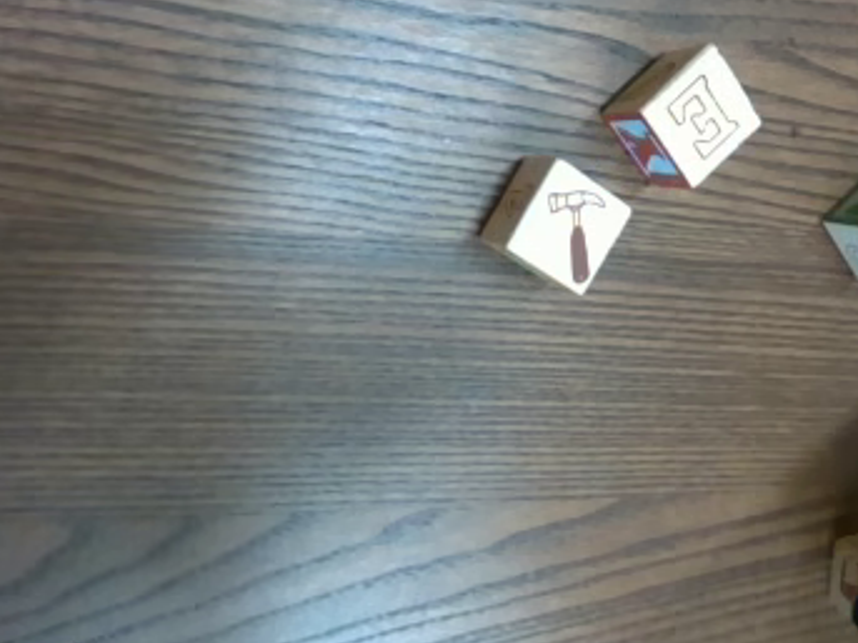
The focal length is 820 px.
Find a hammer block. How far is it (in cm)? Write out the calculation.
Position in the image: (556, 221)
Endpoints: (507, 191), (608, 252)
Span in pixels = √((608 - 507)² + (252 - 191)²) = 118 px
Actual span ≈ 3.5 cm
Depth = focal length × actual span / span in pixels = 820 × 3.5 / 118 = 24.3 cm
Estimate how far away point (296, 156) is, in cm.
23.7
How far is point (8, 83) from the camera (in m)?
0.211
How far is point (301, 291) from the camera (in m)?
0.249
